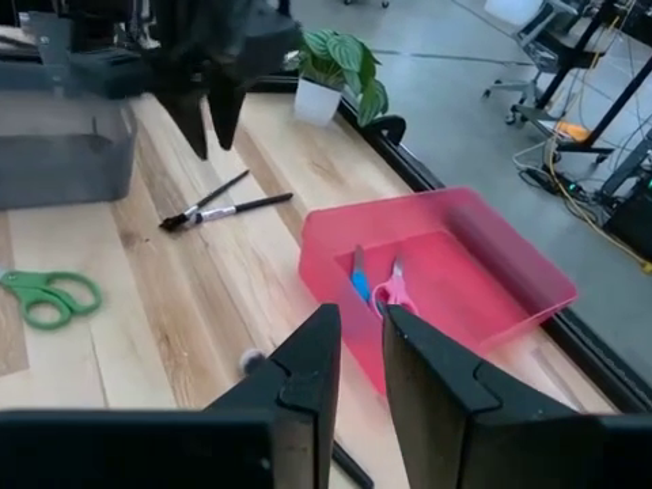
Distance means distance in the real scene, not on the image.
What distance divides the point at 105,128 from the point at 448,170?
2443 millimetres

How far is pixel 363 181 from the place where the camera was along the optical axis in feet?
2.08

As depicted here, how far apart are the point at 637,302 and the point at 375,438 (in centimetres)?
248.5

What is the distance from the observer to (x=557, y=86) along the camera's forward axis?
3.38 m

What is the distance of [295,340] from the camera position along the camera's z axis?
8.3 cm

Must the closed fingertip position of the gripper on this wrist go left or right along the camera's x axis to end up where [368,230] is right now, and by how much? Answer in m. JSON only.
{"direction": "right", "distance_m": 0.039}

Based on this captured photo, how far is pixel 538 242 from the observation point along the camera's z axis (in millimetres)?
2421

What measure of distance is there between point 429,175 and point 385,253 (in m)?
0.20

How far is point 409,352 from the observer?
0.08 metres

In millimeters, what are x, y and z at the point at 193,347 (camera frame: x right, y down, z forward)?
(-111, 86, 369)

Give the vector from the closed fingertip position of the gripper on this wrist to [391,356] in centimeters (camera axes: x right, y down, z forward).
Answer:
(0.5, 0.5, -1.5)

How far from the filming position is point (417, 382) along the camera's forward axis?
0.08 m

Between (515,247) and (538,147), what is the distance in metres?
3.11

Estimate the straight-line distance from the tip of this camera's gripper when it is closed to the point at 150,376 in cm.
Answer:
28.5

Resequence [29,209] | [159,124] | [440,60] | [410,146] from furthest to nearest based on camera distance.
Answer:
[440,60], [410,146], [159,124], [29,209]

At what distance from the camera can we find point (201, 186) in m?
0.52

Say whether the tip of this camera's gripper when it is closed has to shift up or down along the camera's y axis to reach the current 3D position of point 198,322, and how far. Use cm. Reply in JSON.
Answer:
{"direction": "down", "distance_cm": 5.0}

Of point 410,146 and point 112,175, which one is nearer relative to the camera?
point 112,175

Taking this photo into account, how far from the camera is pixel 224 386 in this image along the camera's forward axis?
1.158 feet

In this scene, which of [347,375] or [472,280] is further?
[472,280]

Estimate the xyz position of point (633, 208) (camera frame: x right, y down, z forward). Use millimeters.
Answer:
(1806, -211, 2593)

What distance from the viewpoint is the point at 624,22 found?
2906 mm

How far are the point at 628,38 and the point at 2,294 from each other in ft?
12.73

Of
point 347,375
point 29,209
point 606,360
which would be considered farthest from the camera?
point 606,360

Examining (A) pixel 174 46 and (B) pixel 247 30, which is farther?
(A) pixel 174 46

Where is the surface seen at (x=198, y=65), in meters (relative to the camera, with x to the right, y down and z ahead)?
(-0.093, -0.130, 0.320)

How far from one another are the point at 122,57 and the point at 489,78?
458.9 centimetres
